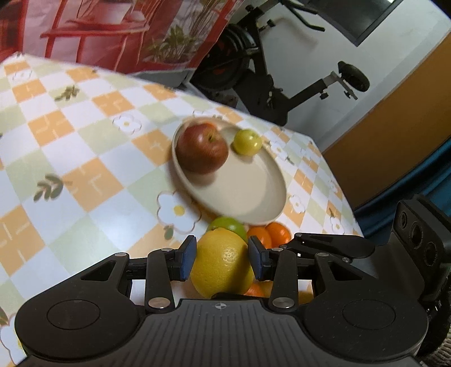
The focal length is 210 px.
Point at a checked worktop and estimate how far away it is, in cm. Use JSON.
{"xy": [84, 147], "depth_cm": 21.6}
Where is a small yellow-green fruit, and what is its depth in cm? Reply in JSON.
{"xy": [247, 142], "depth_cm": 33.7}
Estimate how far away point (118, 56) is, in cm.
65.3
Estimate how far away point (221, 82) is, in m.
1.238
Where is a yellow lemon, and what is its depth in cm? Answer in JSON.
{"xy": [223, 267], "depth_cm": 14.2}
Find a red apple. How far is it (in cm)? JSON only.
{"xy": [201, 150], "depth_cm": 24.3}
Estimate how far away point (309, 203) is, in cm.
40.9
